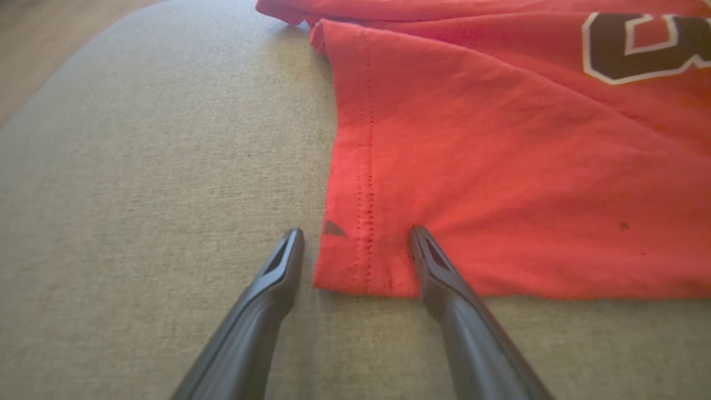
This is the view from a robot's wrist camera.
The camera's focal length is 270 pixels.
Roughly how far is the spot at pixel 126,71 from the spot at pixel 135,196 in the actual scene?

Just about 126 mm.

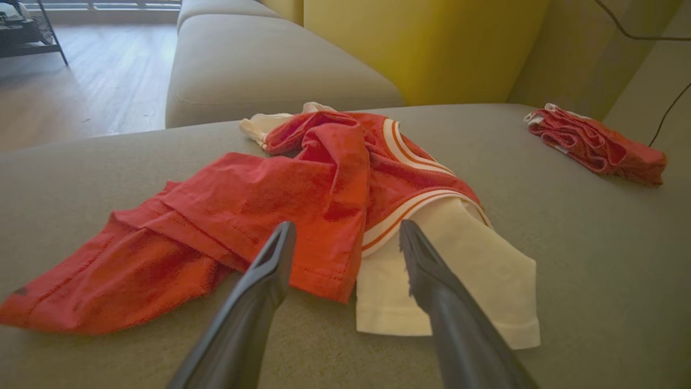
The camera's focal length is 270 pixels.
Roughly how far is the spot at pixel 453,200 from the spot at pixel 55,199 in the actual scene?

Just about 327 mm.

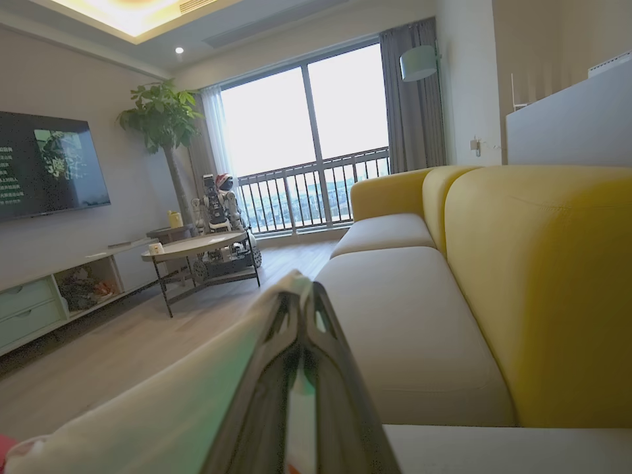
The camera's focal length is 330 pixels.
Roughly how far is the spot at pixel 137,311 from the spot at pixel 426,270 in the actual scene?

Just about 2311 mm.

